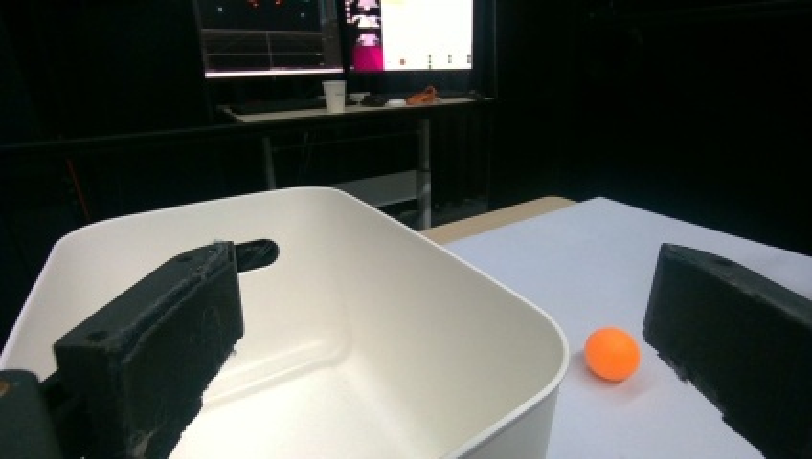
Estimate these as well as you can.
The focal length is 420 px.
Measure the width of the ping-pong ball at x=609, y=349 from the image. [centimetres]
3.9
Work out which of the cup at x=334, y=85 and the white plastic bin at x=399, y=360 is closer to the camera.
white plastic bin
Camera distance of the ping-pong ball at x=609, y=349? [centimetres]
31.9
